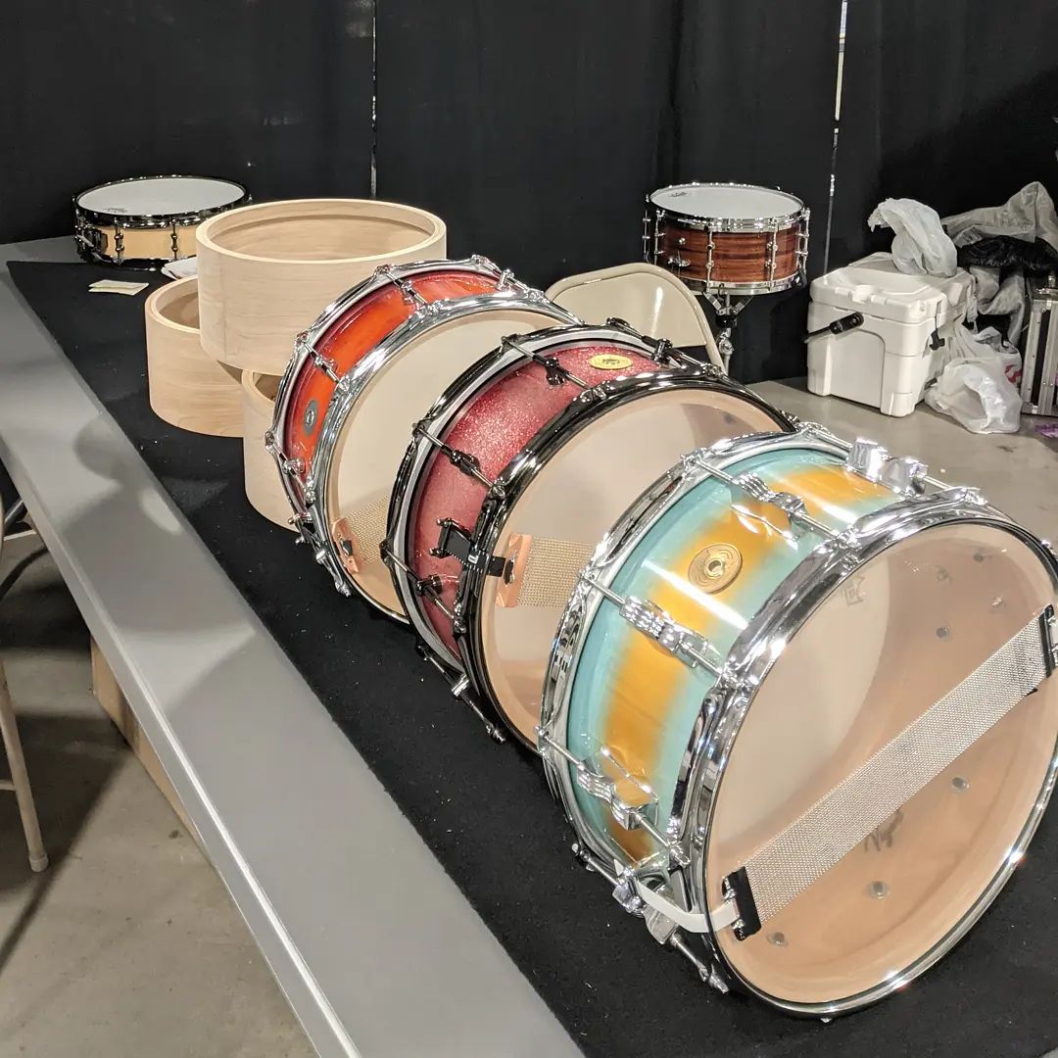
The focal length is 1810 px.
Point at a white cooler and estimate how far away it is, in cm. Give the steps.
Pixel: (883, 332)
Edge pixels: (819, 392), (961, 268)
Span in the image = sqrt((961 - 819)^2 + (392 - 268)^2) = 189 px
Actual span: about 40.6 cm
Depth = focal length * actual span / span in the image = 1810 * 40.6 / 189 = 388.8 cm
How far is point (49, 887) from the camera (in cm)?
247.8
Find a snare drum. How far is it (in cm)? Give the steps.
Pixel: (538, 492)
Edge pixels: (426, 645), (651, 340)
Span in the image = sqrt((651 - 426)^2 + (645 - 340)^2) = 379 px
Actual span: about 36.6 cm
Depth = focal length * actual span / span in the image = 1810 * 36.6 / 379 = 174.8 cm
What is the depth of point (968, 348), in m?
3.981
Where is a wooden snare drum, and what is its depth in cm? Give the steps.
Pixel: (728, 236)
Edge pixels: (644, 223), (806, 249)
Span in the image = sqrt((806 - 644)^2 + (249 - 223)^2) = 164 px
Actual span: about 31.4 cm
Depth = focal length * actual span / span in the image = 1810 * 31.4 / 164 = 346.5 cm
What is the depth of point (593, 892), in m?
1.699
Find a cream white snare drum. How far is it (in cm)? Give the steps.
Pixel: (381, 400)
Edge pixels: (308, 540), (473, 257)
Span in the image = sqrt((473 - 308)^2 + (540 - 257)^2) = 328 px
Actual span: about 35.1 cm
Depth = focal length * actual span / span in the image = 1810 * 35.1 / 328 = 193.7 cm
